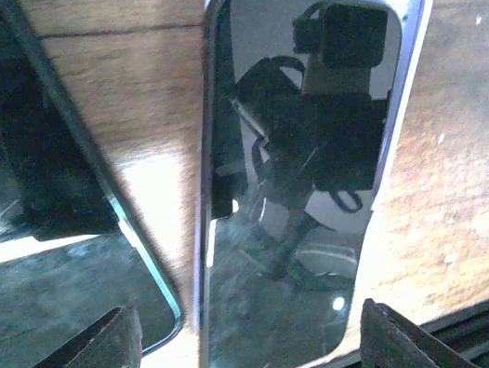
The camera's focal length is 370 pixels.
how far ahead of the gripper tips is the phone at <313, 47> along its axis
Around 2.0 in

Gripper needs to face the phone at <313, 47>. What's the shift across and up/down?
Right by 0.8 in, then up by 2.6 in

